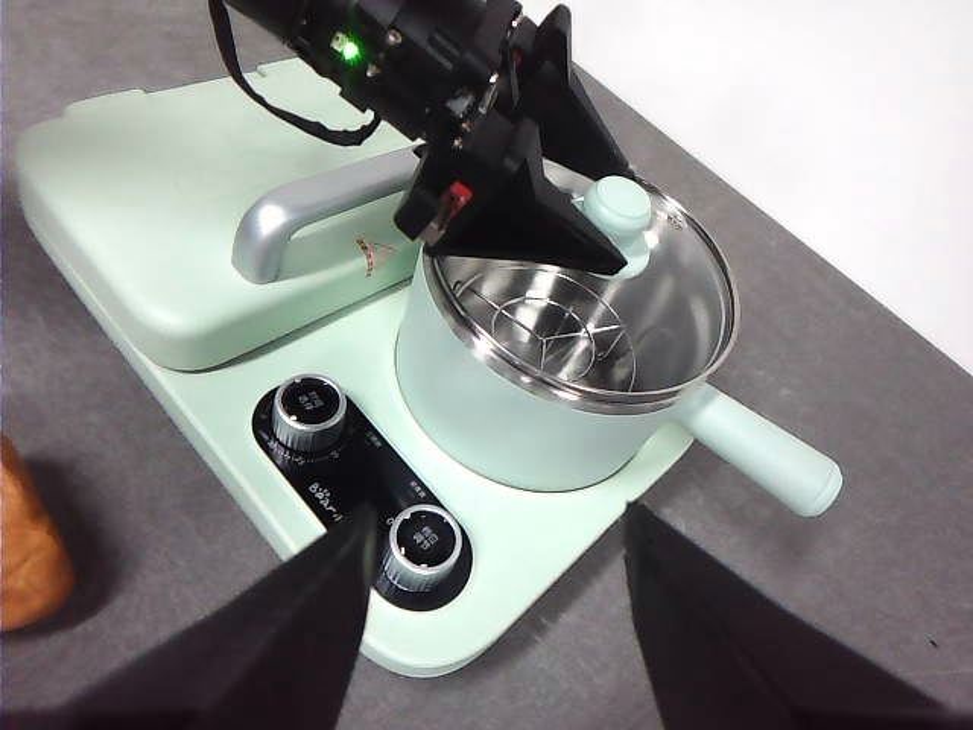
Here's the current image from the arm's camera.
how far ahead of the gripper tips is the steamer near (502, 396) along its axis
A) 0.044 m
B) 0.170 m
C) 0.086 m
B
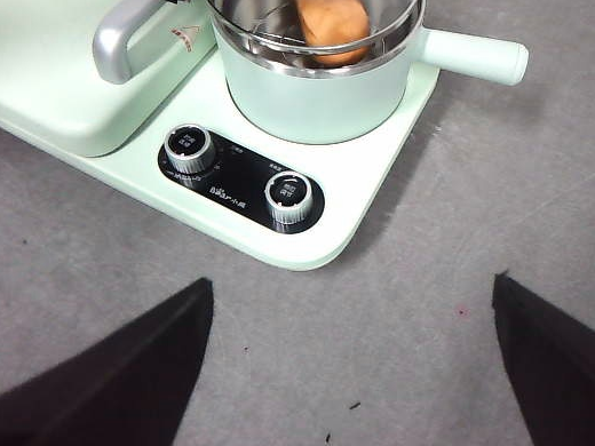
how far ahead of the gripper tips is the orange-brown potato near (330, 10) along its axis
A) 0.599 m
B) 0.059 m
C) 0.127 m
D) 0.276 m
D
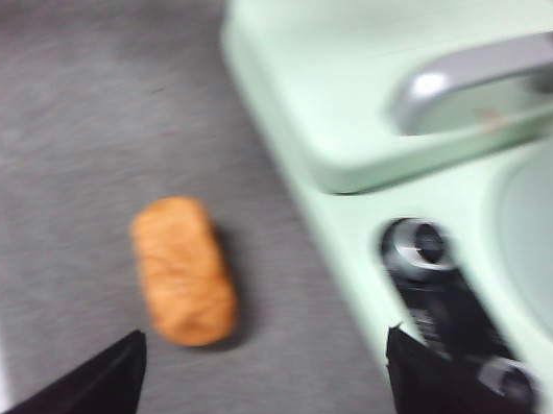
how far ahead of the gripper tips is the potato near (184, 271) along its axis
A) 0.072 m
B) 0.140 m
B
